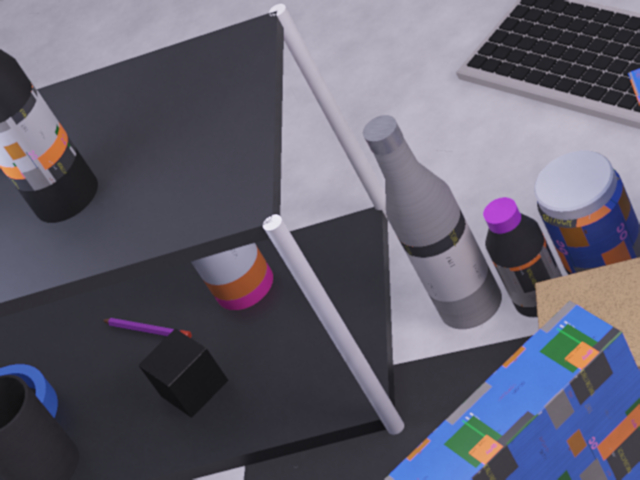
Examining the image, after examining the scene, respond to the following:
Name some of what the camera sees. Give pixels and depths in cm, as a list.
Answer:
- bottle (518, 253): 158.0 cm
- jar (587, 212): 156.7 cm

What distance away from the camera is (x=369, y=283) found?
1.724 m

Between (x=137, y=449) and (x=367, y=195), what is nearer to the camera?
(x=137, y=449)

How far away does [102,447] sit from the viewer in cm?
171.7

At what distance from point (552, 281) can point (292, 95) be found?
49.9 centimetres

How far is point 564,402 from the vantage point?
120.0 centimetres

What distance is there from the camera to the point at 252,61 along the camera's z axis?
1586mm

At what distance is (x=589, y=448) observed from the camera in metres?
1.236

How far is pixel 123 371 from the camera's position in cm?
177.5

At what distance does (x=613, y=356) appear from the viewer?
3.977 feet

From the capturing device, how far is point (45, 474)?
66.36 inches

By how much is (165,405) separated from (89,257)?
0.270m

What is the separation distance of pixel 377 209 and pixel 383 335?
0.163 meters

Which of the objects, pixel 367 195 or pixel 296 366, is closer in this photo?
pixel 296 366

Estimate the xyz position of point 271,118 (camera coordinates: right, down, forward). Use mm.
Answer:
(-40, -100, 1523)

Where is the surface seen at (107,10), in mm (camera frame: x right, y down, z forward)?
(-258, -278, 2240)

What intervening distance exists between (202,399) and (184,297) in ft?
0.486

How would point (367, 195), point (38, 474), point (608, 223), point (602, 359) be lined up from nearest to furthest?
1. point (602, 359)
2. point (608, 223)
3. point (38, 474)
4. point (367, 195)
